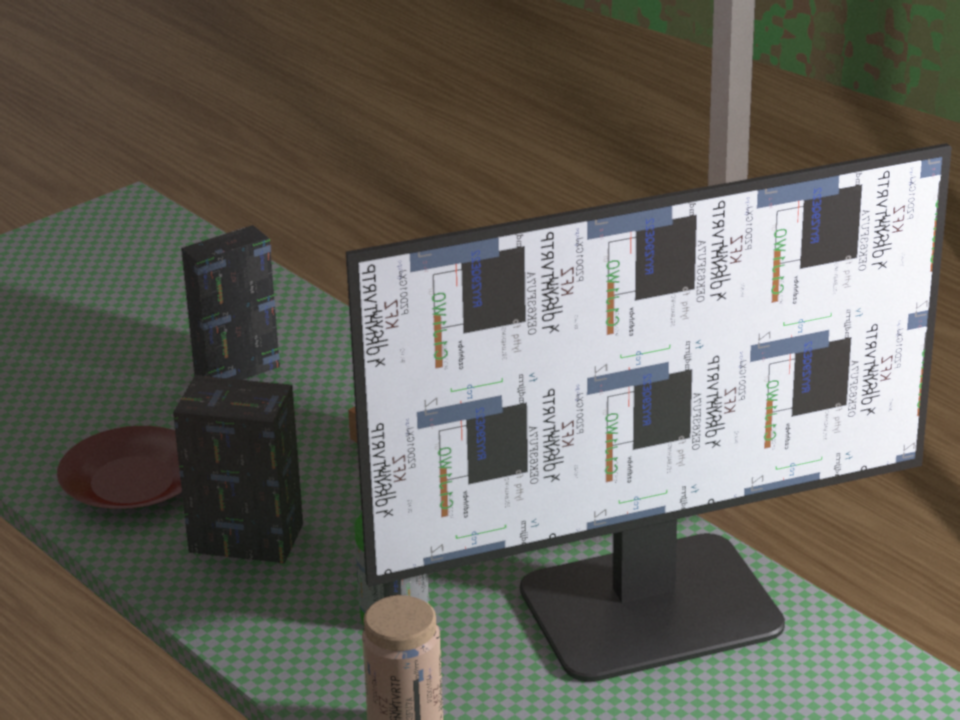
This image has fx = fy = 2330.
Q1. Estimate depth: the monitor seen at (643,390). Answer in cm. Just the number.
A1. 208

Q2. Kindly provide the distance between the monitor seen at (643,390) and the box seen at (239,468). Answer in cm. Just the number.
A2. 42

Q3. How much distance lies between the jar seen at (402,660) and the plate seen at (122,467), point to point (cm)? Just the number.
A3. 57

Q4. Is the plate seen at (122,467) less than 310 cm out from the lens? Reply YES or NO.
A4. YES.

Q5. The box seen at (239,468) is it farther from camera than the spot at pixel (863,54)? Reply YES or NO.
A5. NO.

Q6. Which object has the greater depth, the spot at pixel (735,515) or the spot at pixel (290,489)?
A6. spot at pixel (735,515)

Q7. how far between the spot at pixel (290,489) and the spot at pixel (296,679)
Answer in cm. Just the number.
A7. 22

